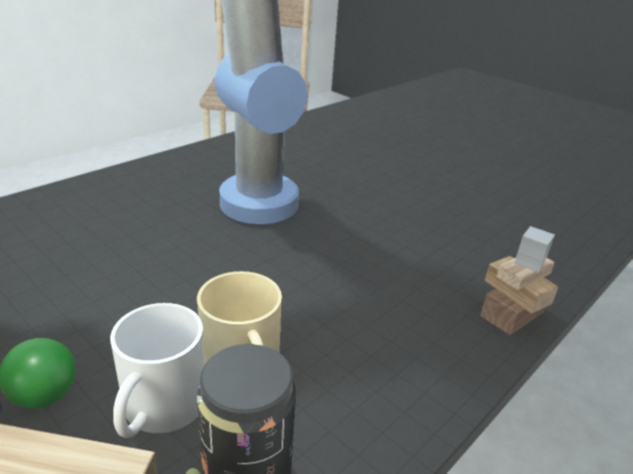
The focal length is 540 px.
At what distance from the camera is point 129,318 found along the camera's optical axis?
519 millimetres

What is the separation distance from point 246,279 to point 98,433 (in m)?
0.213

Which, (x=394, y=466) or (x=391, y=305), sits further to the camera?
(x=391, y=305)

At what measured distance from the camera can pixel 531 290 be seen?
63.7 centimetres

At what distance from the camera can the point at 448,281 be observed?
0.755 metres

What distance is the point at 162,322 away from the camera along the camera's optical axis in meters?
0.545

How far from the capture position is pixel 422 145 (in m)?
1.178

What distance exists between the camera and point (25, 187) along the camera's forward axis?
2429mm

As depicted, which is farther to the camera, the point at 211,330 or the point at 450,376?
the point at 450,376

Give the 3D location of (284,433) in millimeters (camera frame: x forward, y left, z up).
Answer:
(416, 25, -151)

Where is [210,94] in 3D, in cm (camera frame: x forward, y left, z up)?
(225.8, 44.4, 59.7)

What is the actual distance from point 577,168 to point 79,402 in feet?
3.353

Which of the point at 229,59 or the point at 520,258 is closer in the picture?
the point at 520,258

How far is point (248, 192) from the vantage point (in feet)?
2.792

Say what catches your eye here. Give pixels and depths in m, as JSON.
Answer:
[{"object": "block", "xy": [534, 249], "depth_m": 0.629}, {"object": "mug", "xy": [239, 305], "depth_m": 0.633}]

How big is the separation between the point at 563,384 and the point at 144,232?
1.352 m

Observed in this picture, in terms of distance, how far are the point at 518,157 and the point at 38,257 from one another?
0.935m

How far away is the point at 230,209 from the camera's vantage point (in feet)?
2.788
